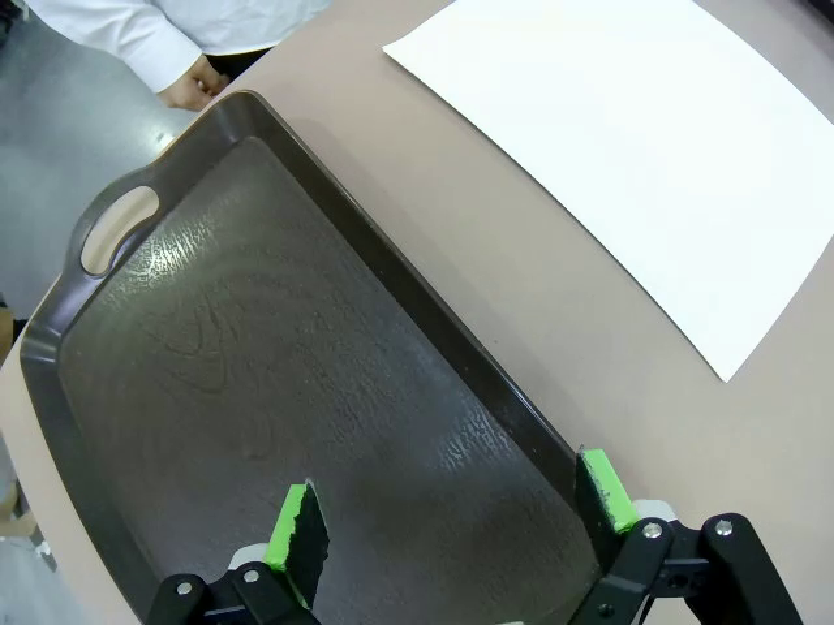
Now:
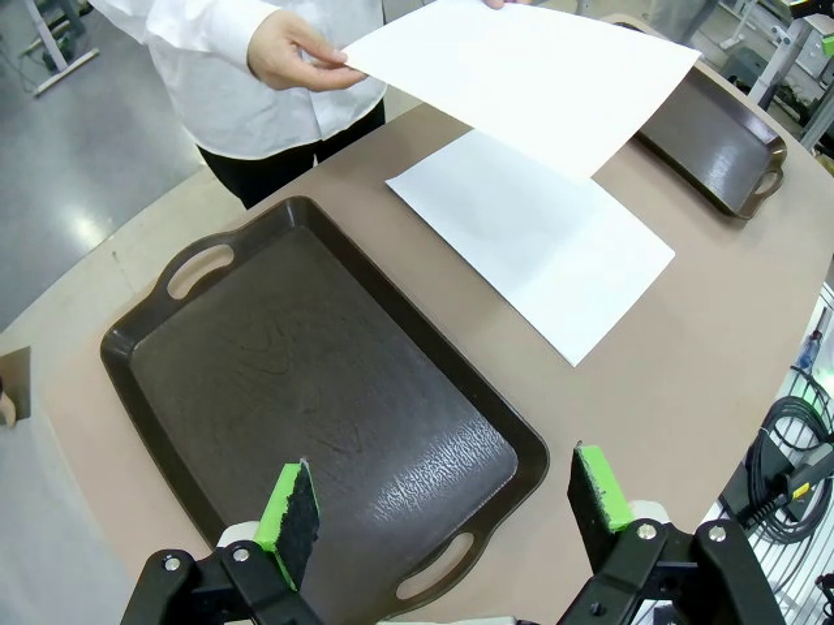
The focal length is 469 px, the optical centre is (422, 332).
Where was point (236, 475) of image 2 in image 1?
[173, 536]
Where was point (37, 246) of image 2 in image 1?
[83, 177]
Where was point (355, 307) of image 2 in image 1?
[326, 274]
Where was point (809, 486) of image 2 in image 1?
out of view
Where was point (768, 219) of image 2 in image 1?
out of view
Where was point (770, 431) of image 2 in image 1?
out of view
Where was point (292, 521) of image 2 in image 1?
on the gripper
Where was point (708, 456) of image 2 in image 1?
out of view
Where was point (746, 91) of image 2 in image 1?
out of view
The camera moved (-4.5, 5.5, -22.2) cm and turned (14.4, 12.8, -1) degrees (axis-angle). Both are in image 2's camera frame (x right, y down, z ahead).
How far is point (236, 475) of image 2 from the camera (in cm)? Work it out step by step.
In image 1: (173, 536)
Lens distortion: too large to triangulate
Depth ≈ 40.0 cm
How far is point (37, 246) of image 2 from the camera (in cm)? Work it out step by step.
In image 1: (83, 177)
Lens distortion: too large to triangulate
Depth ≈ 145.6 cm
